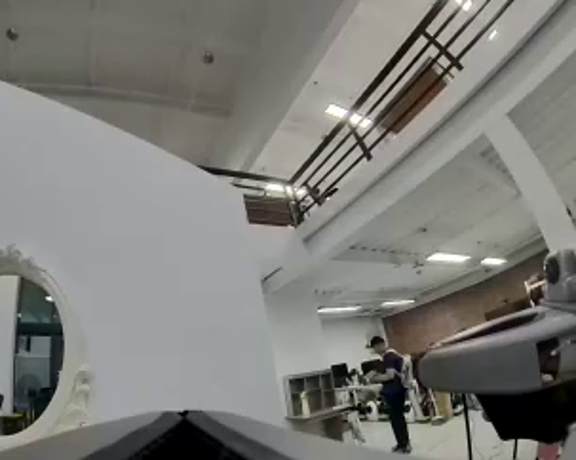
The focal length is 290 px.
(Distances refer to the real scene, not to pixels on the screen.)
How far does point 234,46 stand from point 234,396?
4.956 metres

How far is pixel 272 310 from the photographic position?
4.839 metres

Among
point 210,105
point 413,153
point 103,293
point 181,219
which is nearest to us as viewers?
point 103,293

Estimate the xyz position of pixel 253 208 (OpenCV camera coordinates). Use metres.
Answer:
(-0.468, -0.313, 4.092)

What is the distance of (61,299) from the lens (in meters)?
0.756

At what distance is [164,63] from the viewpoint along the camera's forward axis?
4154mm

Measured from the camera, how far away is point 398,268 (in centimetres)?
524.9

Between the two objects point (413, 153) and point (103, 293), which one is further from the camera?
point (413, 153)

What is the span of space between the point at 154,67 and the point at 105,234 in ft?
14.395

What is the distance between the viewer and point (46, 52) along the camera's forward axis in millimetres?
3043

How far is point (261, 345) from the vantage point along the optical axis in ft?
3.879

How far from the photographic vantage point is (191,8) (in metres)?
3.552

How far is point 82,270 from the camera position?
873 mm

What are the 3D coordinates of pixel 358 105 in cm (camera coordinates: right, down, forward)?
(88.5, -146.8, 351.0)

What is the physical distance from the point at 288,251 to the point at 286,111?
2482mm

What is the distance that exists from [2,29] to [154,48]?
7.800 feet

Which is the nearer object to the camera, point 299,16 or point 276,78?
point 299,16

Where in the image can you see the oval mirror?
[8, 348]
